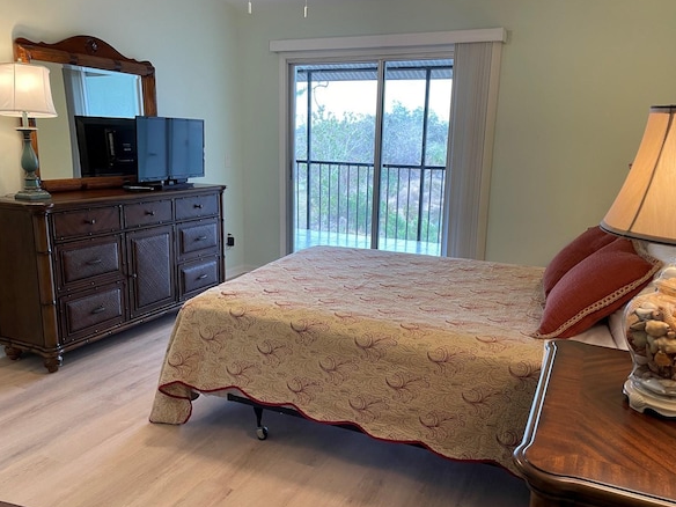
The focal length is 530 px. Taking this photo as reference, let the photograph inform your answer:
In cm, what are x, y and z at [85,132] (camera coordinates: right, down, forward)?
(-169, -81, 358)

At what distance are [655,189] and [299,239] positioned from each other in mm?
4522

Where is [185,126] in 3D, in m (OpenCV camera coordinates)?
(-1.16, -0.96, 4.08)

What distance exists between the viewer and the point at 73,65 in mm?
3475

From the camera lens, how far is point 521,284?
2.74 metres

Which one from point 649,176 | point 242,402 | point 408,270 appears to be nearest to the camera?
point 649,176

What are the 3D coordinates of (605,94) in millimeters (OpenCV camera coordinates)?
(1963, -1165, 3899)

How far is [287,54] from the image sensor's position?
16.0 feet

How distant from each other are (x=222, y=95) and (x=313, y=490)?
12.6ft

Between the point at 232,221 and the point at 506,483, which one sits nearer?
the point at 506,483

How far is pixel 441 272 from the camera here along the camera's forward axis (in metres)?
2.94

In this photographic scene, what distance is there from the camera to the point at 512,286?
2.69 metres

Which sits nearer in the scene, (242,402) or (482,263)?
(242,402)

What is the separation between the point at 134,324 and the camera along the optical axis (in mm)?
3549

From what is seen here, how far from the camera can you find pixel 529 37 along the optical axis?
4025 mm

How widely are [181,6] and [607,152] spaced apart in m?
3.52

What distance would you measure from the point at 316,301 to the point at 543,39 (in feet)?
9.64

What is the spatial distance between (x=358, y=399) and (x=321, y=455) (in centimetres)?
40

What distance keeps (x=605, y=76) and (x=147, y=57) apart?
11.2 ft

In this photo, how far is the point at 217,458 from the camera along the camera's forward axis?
7.47 ft

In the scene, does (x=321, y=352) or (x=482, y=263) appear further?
(x=482, y=263)

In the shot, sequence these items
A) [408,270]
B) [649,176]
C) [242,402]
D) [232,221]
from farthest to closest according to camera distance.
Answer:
[232,221], [408,270], [242,402], [649,176]

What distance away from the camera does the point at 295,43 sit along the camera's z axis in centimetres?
475
